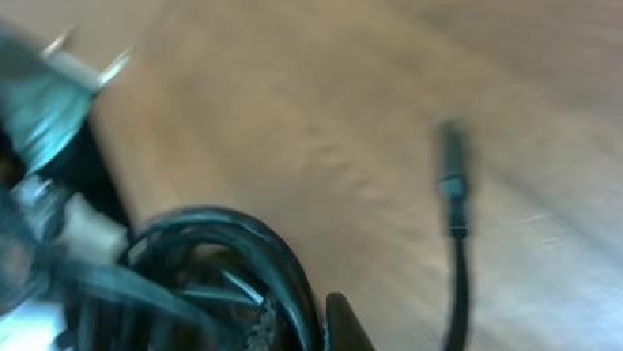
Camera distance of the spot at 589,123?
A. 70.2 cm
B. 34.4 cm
B
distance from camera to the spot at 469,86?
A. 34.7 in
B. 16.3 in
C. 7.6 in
B
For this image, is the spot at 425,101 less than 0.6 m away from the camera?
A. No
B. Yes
B
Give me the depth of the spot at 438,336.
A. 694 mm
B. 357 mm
B
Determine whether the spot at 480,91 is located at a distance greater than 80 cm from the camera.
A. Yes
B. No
B
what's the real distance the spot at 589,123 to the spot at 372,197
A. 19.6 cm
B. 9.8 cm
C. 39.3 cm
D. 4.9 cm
A
